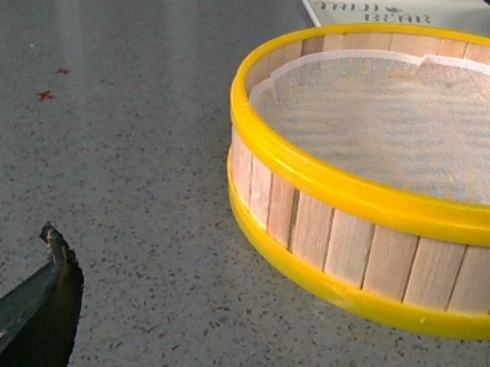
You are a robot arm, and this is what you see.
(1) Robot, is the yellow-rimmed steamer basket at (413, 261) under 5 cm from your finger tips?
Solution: no
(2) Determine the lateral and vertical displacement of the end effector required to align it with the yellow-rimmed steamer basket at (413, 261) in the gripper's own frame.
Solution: right 5.5 cm, down 7.0 cm
